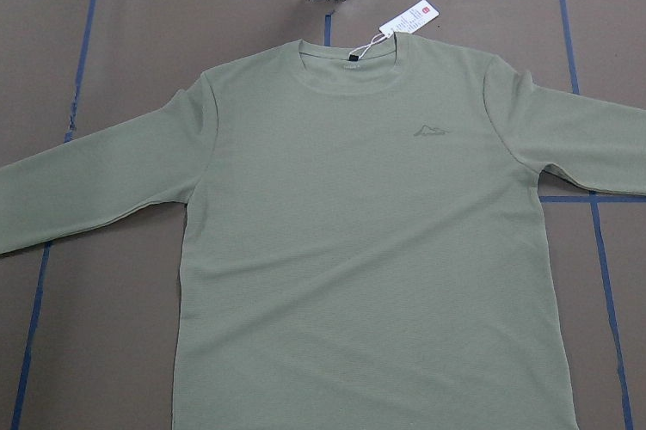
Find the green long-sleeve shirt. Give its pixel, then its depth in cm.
(366, 286), 85.2 cm
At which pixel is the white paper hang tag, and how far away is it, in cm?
(419, 15), 102.3 cm
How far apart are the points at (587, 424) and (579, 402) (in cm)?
3.0
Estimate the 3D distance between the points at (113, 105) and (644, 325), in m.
0.855
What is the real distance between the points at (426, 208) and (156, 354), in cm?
43.6
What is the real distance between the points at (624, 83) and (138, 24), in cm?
81.0
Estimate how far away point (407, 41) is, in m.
0.987
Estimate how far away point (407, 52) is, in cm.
98.3
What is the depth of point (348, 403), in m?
0.790
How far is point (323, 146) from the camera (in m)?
0.927
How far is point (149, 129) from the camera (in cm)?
93.6
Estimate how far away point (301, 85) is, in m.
0.968
